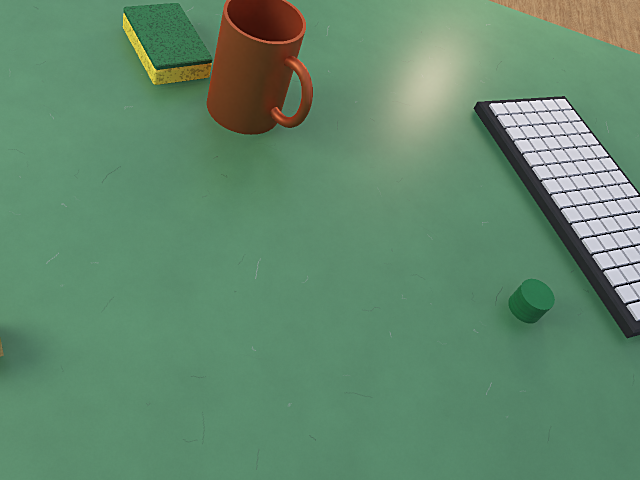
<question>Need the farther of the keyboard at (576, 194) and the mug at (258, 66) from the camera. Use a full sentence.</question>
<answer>Comparing how far the keyboard at (576, 194) and the mug at (258, 66) are from the camera, the farther is the keyboard.</answer>
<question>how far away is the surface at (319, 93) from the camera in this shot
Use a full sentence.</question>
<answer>Judging by eye, the surface at (319, 93) is 713 mm from the camera.</answer>
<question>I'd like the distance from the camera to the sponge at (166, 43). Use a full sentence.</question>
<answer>Relative to the camera, the sponge at (166, 43) sits at a depth of 657 mm.</answer>
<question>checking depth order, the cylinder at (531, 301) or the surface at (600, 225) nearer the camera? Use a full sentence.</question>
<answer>In the comparison between the cylinder at (531, 301) and the surface at (600, 225), the closer to the camera is the cylinder at (531, 301).</answer>
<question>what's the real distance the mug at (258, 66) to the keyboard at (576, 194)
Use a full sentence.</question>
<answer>The vector from the mug at (258, 66) to the keyboard at (576, 194) has a length of 353 mm.</answer>
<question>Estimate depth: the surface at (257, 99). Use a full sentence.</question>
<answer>Measured from the camera, the surface at (257, 99) is 614 mm away.</answer>
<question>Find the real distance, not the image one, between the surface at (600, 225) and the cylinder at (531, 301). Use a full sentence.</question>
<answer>The vector from the surface at (600, 225) to the cylinder at (531, 301) has a length of 153 mm.</answer>
